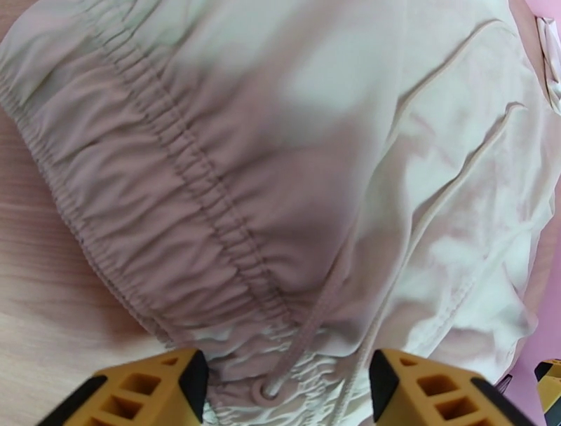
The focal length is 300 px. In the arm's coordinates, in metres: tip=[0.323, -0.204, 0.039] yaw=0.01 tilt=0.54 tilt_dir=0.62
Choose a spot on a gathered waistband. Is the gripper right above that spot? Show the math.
Gathered waistband: pixel (210, 210)
Going straight down, the gripper lands at: (281, 351)
Gap right in the picture ≈ -0.019 m
Gap up in the picture ≈ 0.049 m
Picture right, in the arm's axes = (cos(yaw), sin(yaw)) = (cos(0.01), sin(0.01)) = (1.000, 0.010)
Picture up, in the arm's axes = (-sin(yaw), cos(yaw)) = (-0.010, 1.000)
Move = gap right × picture right + gap up × picture up = -0.019 × (1.000, 0.010) + 0.049 × (-0.010, 1.000) = (-0.019, 0.049) m
Goal = tip + move = (0.323, -0.204) + (-0.019, 0.049) = (0.304, -0.155) m
Length of the move = √((-0.019)² + 0.049²) = 0.053 m
Lined up (within 0.02 m)? 0.053 ≥ 0.02, so no
